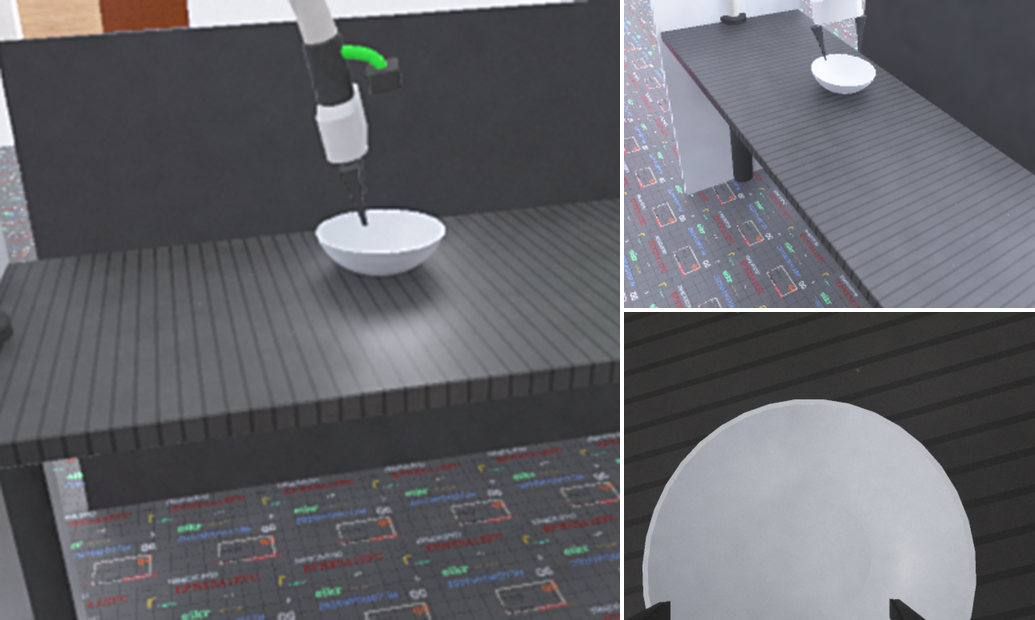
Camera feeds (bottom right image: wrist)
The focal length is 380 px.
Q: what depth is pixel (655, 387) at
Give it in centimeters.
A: 28.5
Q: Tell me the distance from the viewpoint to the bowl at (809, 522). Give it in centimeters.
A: 24.6
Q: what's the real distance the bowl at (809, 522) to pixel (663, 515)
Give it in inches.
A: 3.4
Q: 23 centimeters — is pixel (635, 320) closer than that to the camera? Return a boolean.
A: false
